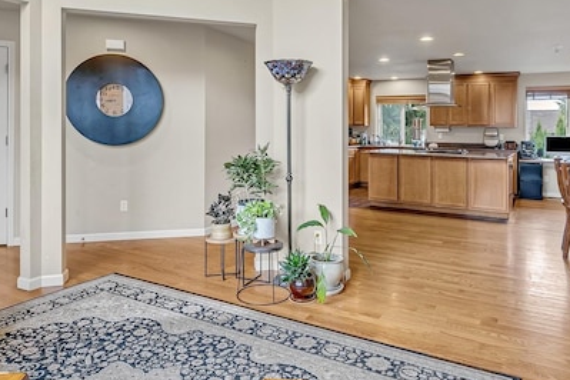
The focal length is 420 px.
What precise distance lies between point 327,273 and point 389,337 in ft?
2.40

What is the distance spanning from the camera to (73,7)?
10.8ft

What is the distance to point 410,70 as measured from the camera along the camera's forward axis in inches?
296

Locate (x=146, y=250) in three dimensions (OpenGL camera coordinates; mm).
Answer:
(-1388, -590, -4412)

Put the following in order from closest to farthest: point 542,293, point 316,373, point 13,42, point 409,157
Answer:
point 316,373 < point 542,293 < point 13,42 < point 409,157

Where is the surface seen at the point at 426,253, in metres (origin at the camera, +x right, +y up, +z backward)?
(1.43, -0.62, -4.17)

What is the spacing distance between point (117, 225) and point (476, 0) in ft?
14.2

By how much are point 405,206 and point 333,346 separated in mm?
4214

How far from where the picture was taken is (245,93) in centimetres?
509

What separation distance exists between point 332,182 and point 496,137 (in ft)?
19.2

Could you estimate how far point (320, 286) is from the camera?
3.05m

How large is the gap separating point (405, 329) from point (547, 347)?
785mm

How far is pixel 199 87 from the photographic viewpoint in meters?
4.78

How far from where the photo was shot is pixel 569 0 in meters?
3.33

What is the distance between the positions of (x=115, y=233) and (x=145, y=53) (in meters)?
2.03

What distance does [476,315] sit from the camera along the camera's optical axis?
9.11 feet

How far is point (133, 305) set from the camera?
10.0 feet

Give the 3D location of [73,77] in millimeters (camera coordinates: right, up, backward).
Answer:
(-2250, 1221, -4511)

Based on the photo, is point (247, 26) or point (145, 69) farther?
point (145, 69)

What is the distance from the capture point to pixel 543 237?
4.66 metres

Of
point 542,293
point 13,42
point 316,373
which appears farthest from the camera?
point 13,42

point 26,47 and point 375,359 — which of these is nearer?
point 375,359

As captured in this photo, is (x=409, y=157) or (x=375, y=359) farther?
(x=409, y=157)
